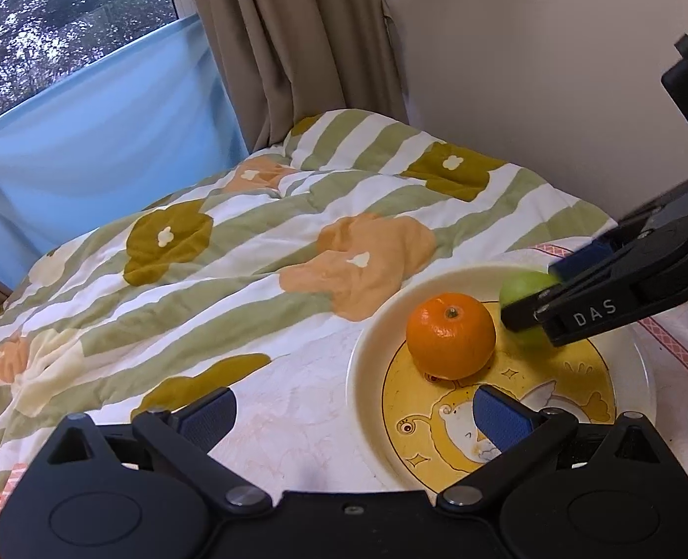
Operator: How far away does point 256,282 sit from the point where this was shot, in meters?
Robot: 0.650
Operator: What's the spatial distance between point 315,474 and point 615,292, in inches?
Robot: 7.7
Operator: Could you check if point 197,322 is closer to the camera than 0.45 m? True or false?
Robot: false
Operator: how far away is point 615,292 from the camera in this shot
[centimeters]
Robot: 11.6
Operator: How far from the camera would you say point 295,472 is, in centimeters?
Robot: 21.1
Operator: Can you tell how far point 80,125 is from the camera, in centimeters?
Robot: 97.1
